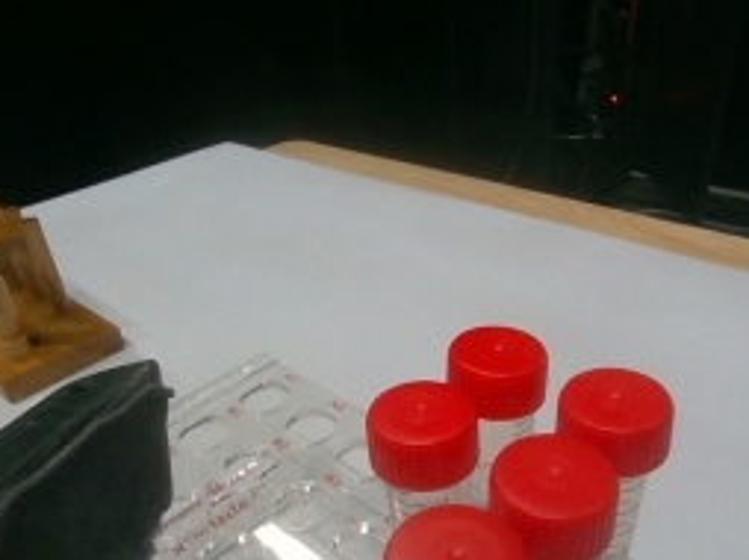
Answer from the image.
The bright red screw cap at 617,411 is at a depth of 0.116 m.
The breadth of the bright red screw cap at 617,411 is about 0.021 m.
